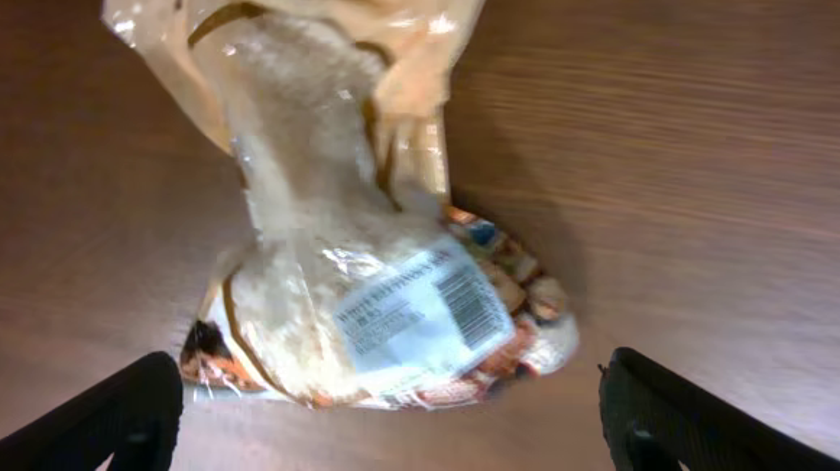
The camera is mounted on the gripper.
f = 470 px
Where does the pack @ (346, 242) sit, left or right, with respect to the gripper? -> left
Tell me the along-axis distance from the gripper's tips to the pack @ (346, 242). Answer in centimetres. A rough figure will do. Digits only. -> 5
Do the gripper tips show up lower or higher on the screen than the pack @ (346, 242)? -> lower
